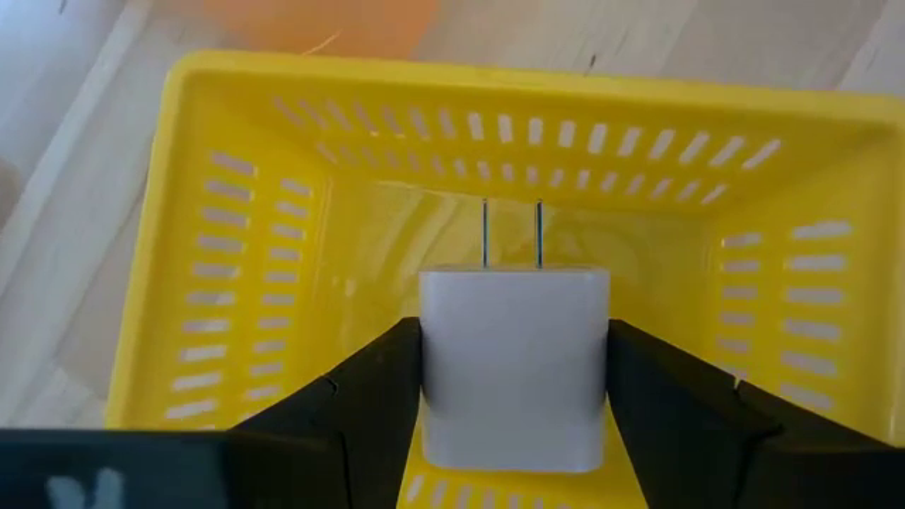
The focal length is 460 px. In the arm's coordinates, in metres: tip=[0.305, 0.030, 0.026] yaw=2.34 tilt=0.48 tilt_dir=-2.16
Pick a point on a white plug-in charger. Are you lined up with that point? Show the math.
White plug-in charger: at (515, 364)
Where the gripper would land: (499, 339)
Gap right in the picture ≈ 0.004 m
Gap up in the picture ≈ -0.005 m
Picture right, in the arm's axes = (cos(yaw), sin(yaw)) = (cos(2.34), sin(2.34)) = (-0.696, 0.718)
Picture up, in the arm's axes = (-sin(yaw), cos(yaw)) = (-0.718, -0.696)
Move = gap right × picture right + gap up × picture up = 0.004 × (-0.696, 0.718) + (-0.005) × (-0.718, -0.696) = (0.001, 0.006) m
Goal = tip + move = (0.305, 0.030) + (0.001, 0.006) = (0.306, 0.036) m
Length of the move = √(0.001² + 0.006²) = 0.006 m
Lined up (within 0.02 m)? 0.006 < 0.02, so yes
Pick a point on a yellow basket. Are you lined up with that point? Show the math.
Yellow basket: at (256, 296)
Where the gripper would land: (499, 339)
Gap right in the picture ≈ -0.069 m
Gap up in the picture ≈ 0.010 m
Picture right, in the arm's axes = (cos(yaw), sin(yaw)) = (cos(2.34), sin(2.34)) = (-0.696, 0.718)
Picture up, in the arm's axes = (-sin(yaw), cos(yaw)) = (-0.718, -0.696)
Move = gap right × picture right + gap up × picture up = -0.069 × (-0.696, 0.718) + 0.010 × (-0.718, -0.696) = (0.041, -0.057) m
Goal = tip + move = (0.305, 0.030) + (0.041, -0.057) = (0.346, -0.027) m
Length of the move = √(0.041² + (-0.057)²) = 0.070 m
Lined up (within 0.02 m)? 0.070 ≥ 0.02, so no
